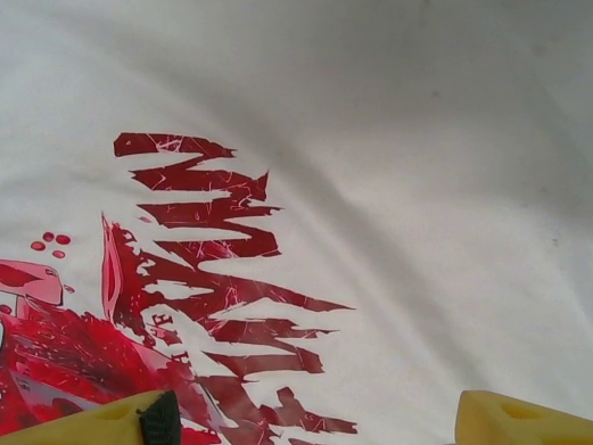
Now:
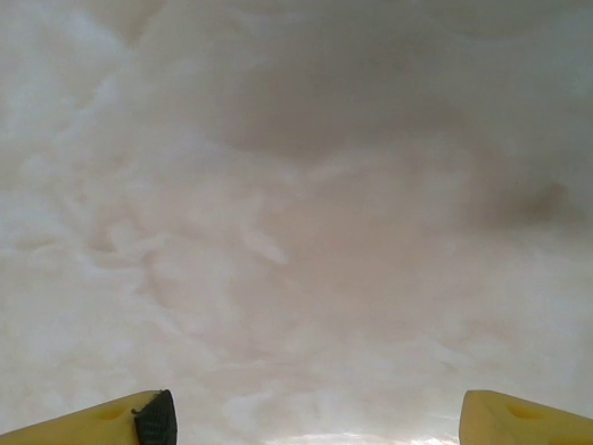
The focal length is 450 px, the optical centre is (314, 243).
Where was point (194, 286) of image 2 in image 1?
[200, 114]
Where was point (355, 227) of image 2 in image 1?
[365, 41]
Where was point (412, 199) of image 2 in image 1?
[424, 9]
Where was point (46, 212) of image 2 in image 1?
[48, 43]
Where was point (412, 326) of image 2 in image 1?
[417, 143]
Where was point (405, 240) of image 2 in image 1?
[414, 53]
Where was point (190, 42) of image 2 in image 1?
out of view
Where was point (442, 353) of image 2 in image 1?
[444, 170]
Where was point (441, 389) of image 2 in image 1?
[441, 208]
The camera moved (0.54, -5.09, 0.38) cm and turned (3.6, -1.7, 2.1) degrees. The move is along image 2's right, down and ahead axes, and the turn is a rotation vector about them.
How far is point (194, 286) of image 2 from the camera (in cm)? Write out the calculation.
Match in image 1: (200, 114)
Lens distortion: small
Corrected for the turn = (200, 114) rotated by (-3.6, 1.7, -2.1) degrees = (212, 149)
Disparity in y = 149 - 286 = -137 px
Pixels from centre = 149 - 243 = -94 px
Depth = (focal length · move down - pixels from centre · move ahead) / disparity = (450 · (-5.09) - (-94) · 0.38) / (-137) = (-2290.5 - (-35.72)) / (-137) = -2254.78 / (-137) = 16.5 cm
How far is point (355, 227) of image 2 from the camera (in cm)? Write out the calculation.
Match in image 1: (365, 41)
Lens distortion: small
Corrected for the turn = (365, 41) rotated by (-3.6, 1.7, -2.1) degrees = (370, 72)
Disparity in y = 72 - 227 = -155 px
Pixels from centre = 72 - 243 = -171 px
Depth = (focal length · move down - pixels from centre · move ahead) / disparity = (450 · (-5.09) - (-171) · 0.38) / (-155) = (-2290.5 - (-64.98)) / (-155) = -2225.52 / (-155) = 14.4 cm
